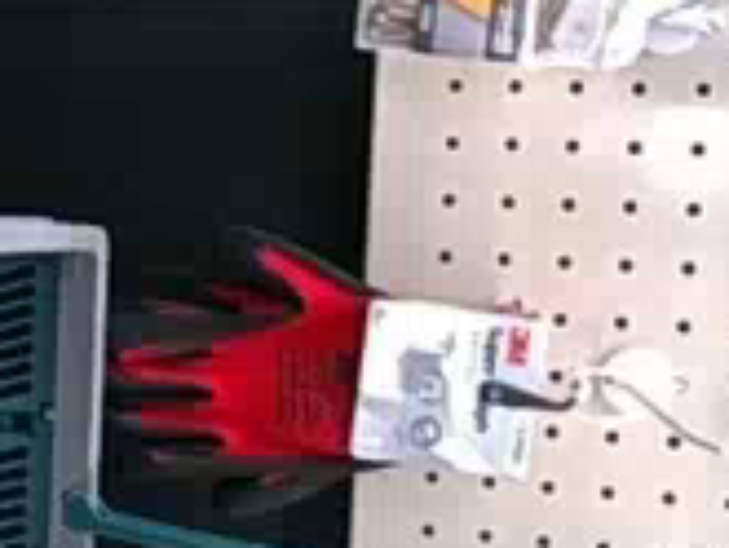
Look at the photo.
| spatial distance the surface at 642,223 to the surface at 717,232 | 3.5 centimeters |
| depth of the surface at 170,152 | 57.6 centimeters |
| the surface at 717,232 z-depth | 51.5 centimeters |
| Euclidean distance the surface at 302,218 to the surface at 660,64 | 20.3 centimeters |
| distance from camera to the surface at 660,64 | 50.9 centimeters |
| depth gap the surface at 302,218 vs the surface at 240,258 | 11.1 centimeters |
